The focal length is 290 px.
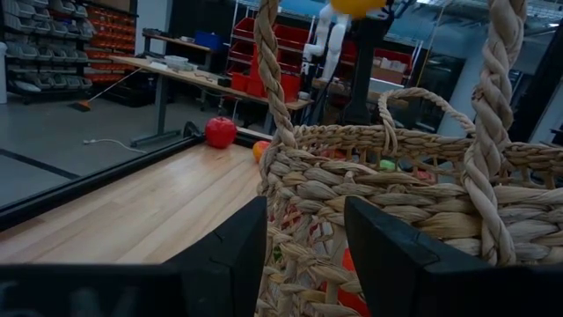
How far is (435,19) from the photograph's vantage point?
4.213m

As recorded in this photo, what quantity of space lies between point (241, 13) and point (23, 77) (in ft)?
8.711

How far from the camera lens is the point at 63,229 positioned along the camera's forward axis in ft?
1.114

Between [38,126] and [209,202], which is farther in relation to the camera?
[38,126]

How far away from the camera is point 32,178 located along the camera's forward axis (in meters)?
1.836

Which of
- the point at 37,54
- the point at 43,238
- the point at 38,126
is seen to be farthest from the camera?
the point at 37,54

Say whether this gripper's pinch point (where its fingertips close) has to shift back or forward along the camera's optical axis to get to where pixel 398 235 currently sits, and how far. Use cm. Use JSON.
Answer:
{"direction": "back", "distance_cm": 3.7}

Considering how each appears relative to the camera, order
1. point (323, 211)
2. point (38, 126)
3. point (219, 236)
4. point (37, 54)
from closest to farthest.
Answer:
point (219, 236)
point (323, 211)
point (38, 126)
point (37, 54)

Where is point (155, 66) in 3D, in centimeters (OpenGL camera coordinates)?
(-112.4, 82.5, -247.6)

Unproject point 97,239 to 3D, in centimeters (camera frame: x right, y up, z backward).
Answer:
(-22.2, -9.4, -33.5)

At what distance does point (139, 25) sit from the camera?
162.55 inches

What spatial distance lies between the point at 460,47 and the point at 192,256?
5305 millimetres

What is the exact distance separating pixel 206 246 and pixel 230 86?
7.657 ft

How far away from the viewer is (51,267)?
34 millimetres

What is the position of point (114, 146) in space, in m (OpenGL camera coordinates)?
(-1.548, 0.131, -2.592)

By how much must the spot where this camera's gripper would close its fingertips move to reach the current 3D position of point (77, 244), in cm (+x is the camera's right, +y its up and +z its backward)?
(-24.6, -7.6, -21.3)

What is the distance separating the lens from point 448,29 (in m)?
4.266

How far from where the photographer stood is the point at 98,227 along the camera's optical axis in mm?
357

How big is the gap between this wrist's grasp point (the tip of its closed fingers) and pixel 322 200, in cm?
5.4

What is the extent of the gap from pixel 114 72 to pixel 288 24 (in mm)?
2474

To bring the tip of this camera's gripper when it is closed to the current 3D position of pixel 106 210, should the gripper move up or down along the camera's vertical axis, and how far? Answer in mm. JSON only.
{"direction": "down", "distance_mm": 49}

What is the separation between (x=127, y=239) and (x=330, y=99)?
7.673 ft

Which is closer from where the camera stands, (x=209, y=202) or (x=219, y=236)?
(x=219, y=236)

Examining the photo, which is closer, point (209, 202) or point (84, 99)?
point (209, 202)

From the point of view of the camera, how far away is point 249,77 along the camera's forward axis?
2186mm

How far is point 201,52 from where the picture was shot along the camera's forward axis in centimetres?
397.0

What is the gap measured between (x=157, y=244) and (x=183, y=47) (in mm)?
4307
